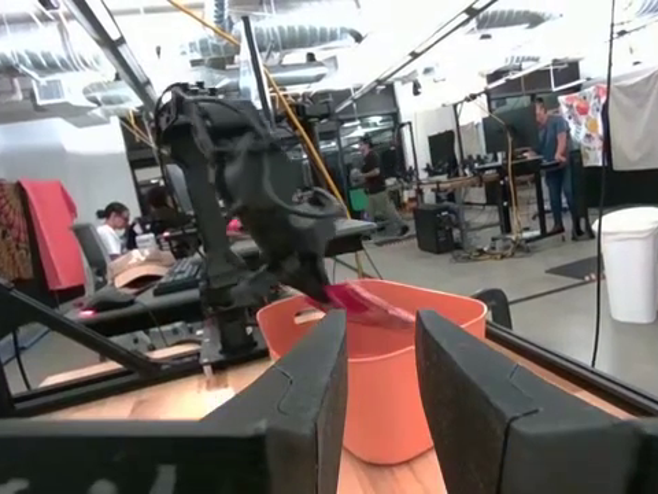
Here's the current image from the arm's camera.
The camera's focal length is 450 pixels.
Does the camera see the spot at pixel (635, 80) at a greater distance than the spot at pixel (158, 265)?
yep

How far back from the lens is the tub at (384, 391)? Round it.
Looks like 0.4 m.

Can you tell me which is farther away, the spot at pixel (420, 122) or the spot at pixel (34, 54)?
The spot at pixel (420, 122) is more distant.

Compared to the spot at pixel (45, 221), how much farther from the lens is the spot at pixel (623, 190)? Round it.
Roughly 1.1 m farther from the camera.

